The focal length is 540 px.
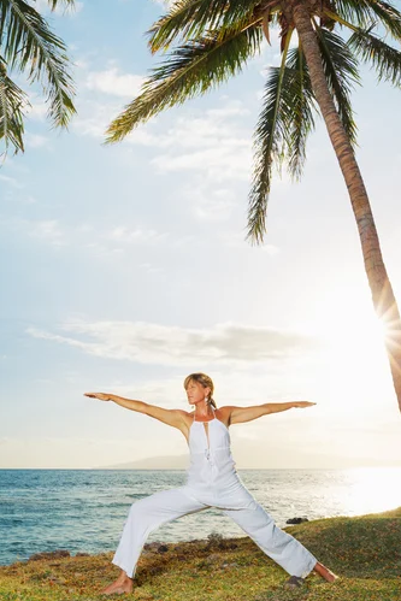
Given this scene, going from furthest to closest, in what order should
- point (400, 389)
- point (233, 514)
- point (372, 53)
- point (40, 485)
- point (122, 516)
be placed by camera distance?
point (40, 485)
point (122, 516)
point (372, 53)
point (400, 389)
point (233, 514)

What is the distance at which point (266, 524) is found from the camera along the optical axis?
5614 millimetres

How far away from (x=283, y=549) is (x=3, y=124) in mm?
9697

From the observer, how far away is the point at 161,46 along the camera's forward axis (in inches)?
427

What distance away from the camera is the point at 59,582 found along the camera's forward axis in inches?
270

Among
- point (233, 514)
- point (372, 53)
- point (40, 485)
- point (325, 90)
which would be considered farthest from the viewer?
point (40, 485)

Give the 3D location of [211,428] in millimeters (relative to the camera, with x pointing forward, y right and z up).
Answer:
(5770, 117, -1360)

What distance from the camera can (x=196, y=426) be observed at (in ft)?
19.0

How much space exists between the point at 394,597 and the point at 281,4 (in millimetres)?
11455

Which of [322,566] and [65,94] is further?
[65,94]

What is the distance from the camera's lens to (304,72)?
14.2m

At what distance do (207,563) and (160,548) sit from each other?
2.82 meters

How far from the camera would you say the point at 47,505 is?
39.7m

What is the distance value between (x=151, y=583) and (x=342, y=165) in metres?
7.96

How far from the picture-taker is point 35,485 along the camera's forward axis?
2746 inches

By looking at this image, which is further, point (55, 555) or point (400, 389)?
point (55, 555)

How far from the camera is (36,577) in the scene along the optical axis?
7491 millimetres

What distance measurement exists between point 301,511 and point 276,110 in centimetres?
2542

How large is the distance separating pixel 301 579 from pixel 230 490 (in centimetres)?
126

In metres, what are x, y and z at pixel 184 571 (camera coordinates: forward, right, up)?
(7.23, -0.21, -3.59)

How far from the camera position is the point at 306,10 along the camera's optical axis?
11513 mm

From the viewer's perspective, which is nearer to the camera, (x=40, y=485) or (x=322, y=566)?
(x=322, y=566)

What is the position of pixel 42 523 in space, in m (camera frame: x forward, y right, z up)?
(28.34, -8.17, -11.55)
